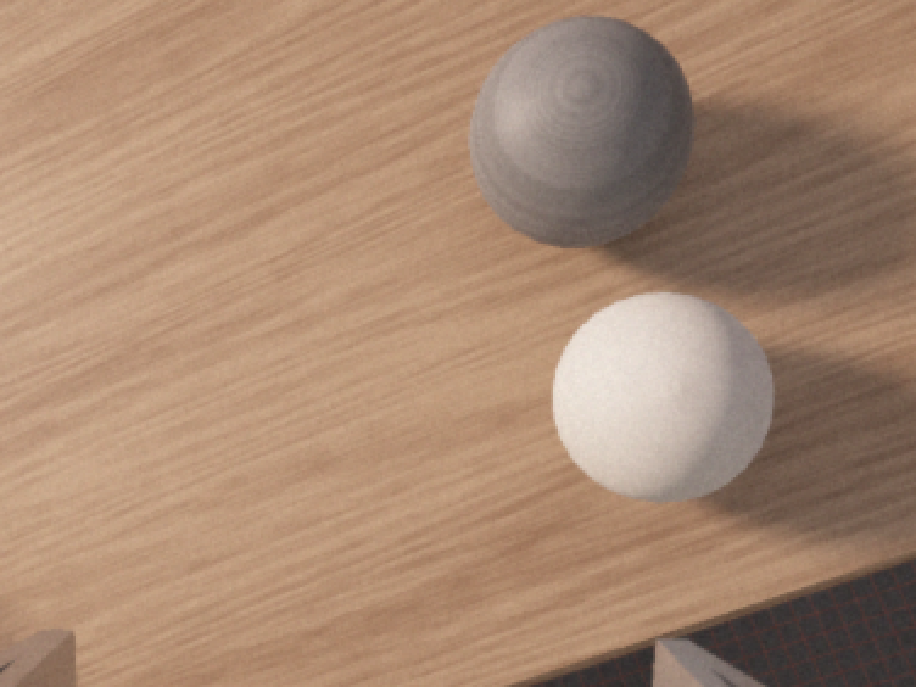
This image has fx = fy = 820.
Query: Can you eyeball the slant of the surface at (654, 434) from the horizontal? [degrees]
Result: ~25 degrees
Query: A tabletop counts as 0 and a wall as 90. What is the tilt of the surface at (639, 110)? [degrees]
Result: ~29 degrees
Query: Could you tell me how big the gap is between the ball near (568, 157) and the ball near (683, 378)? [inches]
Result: ~0.5 inches
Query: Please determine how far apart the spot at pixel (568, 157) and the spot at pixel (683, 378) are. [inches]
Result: ~1.7 inches
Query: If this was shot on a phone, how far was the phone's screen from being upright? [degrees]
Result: ~79 degrees
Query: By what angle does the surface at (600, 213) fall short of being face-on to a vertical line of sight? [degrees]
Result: ~64 degrees
